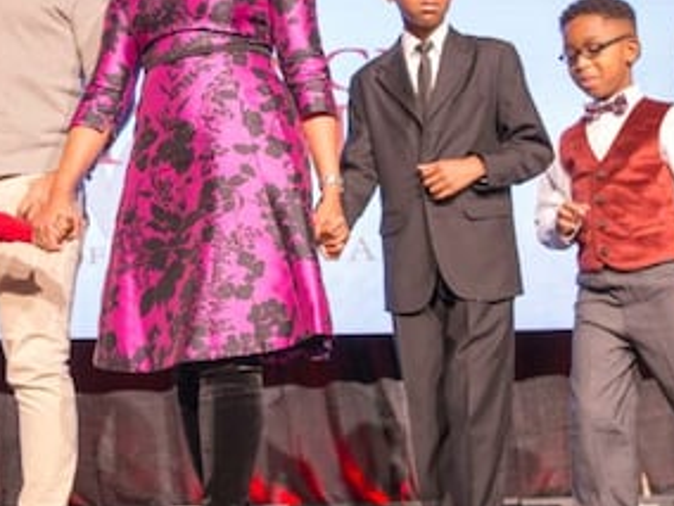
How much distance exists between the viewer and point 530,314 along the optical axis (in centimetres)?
377

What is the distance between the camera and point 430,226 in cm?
226

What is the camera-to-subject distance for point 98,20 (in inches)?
97.5

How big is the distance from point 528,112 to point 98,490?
81.1 inches

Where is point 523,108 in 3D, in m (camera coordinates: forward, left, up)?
(2.31, -0.33, 0.26)

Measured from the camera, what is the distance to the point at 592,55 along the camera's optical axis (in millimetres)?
2389

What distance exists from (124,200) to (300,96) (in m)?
0.32

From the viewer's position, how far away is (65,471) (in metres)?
2.35

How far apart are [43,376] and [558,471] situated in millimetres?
2113

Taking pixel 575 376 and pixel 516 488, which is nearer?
pixel 575 376

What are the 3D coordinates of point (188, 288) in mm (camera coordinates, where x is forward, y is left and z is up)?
(1855, 215, -52)

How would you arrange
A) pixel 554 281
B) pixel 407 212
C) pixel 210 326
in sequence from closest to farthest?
pixel 210 326 → pixel 407 212 → pixel 554 281

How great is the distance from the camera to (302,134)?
1.98 meters

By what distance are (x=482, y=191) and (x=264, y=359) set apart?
0.57m

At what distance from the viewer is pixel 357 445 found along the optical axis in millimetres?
3925

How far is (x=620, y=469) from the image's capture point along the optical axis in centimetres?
230

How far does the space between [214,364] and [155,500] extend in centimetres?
202

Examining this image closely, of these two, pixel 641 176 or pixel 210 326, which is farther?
pixel 641 176

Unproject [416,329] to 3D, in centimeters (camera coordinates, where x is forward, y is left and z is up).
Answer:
(229, -14, -13)

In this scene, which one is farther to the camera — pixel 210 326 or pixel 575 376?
pixel 575 376

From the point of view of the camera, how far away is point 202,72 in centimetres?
190

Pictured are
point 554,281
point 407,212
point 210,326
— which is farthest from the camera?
point 554,281

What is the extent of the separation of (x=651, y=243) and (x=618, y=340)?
187 mm
